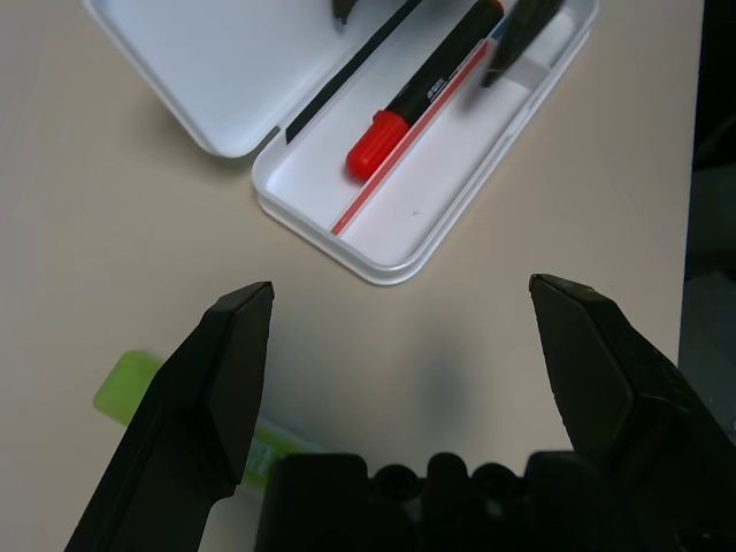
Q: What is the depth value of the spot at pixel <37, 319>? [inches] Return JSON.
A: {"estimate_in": 7}
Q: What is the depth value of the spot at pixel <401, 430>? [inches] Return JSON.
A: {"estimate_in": 7}
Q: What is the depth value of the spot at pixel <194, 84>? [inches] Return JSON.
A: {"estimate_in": 7}
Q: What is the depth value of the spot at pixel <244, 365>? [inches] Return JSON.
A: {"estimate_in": 4}
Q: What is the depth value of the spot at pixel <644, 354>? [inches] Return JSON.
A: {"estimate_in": 3}
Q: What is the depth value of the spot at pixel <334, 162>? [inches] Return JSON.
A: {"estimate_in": 8}
